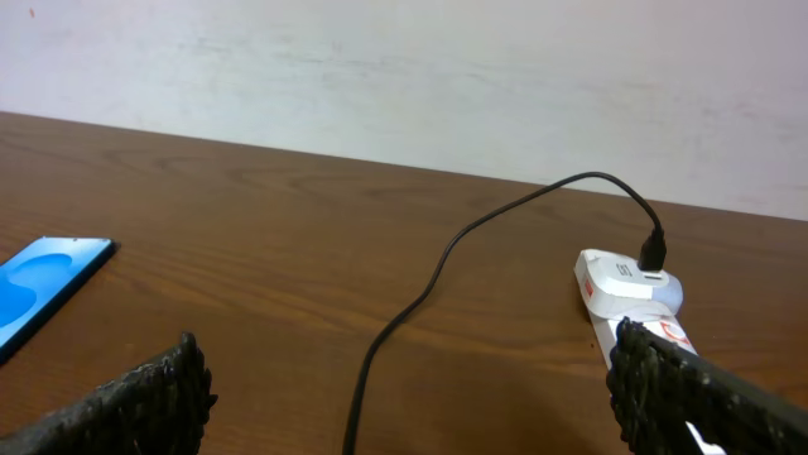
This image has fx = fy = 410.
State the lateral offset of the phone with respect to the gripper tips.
Approximately 0.308 m left.
